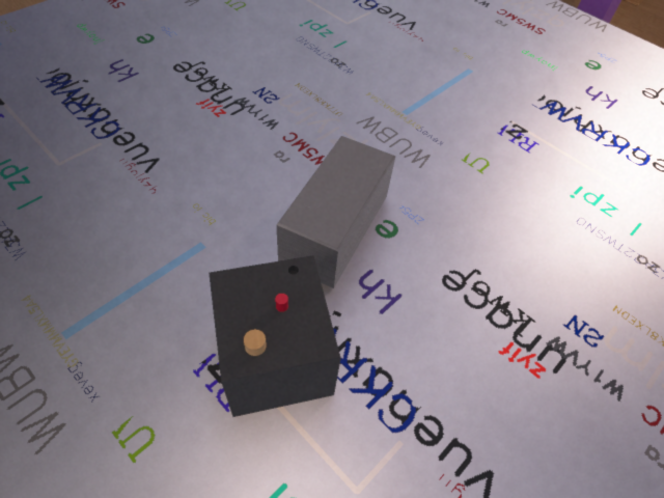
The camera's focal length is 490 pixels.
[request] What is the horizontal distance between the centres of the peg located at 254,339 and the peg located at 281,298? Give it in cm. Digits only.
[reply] 2.7
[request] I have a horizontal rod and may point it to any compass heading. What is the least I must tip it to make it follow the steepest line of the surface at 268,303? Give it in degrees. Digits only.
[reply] 0
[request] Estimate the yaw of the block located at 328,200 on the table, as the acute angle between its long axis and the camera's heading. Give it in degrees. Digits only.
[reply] 21
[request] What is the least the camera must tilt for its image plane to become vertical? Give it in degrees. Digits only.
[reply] 54
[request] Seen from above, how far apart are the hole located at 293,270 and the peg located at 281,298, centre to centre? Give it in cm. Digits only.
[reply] 2.5
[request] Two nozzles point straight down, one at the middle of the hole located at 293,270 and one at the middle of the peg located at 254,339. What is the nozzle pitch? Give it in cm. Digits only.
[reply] 5.1
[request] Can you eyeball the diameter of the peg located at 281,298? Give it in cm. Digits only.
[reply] 0.7
